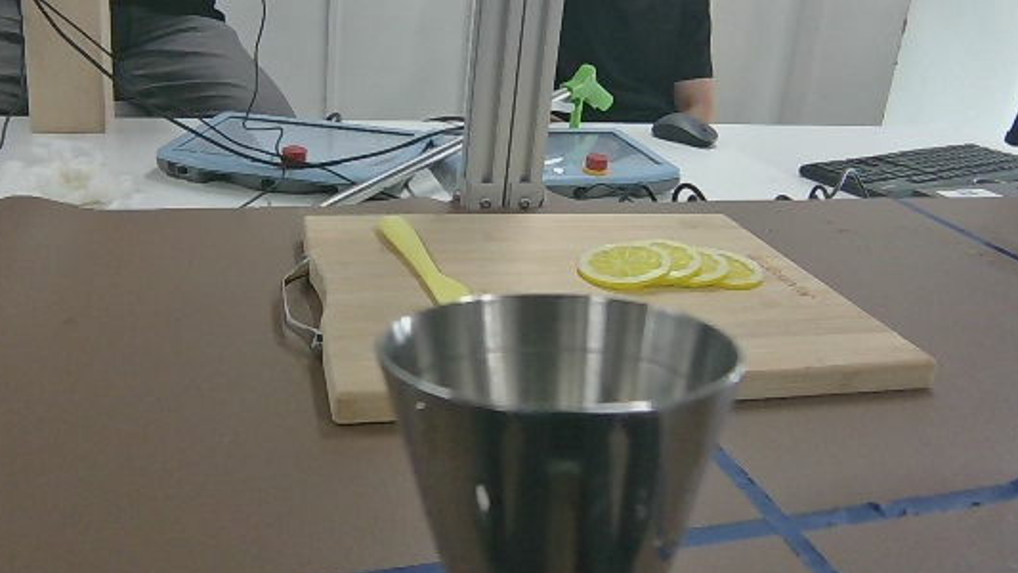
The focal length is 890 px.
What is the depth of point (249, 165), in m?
1.03
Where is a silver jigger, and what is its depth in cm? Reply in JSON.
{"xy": [562, 417], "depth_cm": 11.9}
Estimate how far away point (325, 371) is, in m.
0.43
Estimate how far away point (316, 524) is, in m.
0.35
